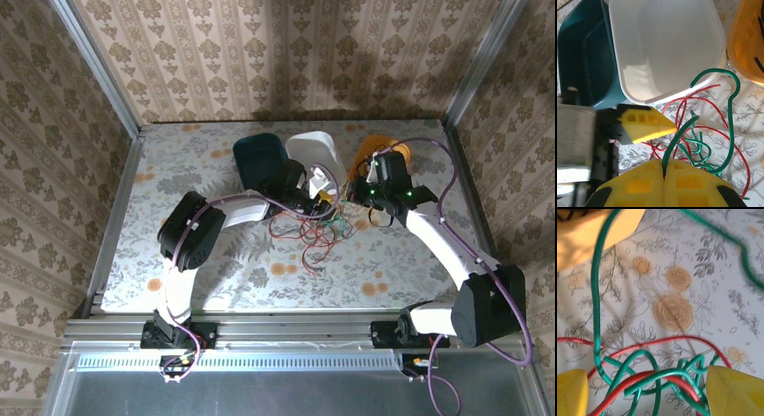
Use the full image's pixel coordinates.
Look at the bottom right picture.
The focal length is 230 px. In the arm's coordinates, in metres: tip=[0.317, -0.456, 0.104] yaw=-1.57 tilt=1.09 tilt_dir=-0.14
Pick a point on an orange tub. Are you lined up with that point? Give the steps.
Orange tub: pixel (569, 246)
Going straight down, the gripper lands at: (616, 411)
Offset right in the image ≈ -0.048 m
Offset up in the image ≈ 0.096 m
Image right, in the arm's axes = (cos(yaw), sin(yaw)) = (cos(-1.57), sin(-1.57)) = (0.001, -1.000)
Image up, in the arm's axes = (-sin(yaw), cos(yaw)) = (1.000, 0.001)
Move = offset right · image right + offset up · image up = -0.048 · (0.001, -1.000) + 0.096 · (1.000, 0.001) = (0.096, 0.048) m
Goal = tip + move = (0.317, -0.456) + (0.096, 0.048) = (0.413, -0.408) m
Length of the move = √(0.096² + 0.048²) = 0.107 m
Lined up (within 0.02 m)? 0.107 ≥ 0.02, so no
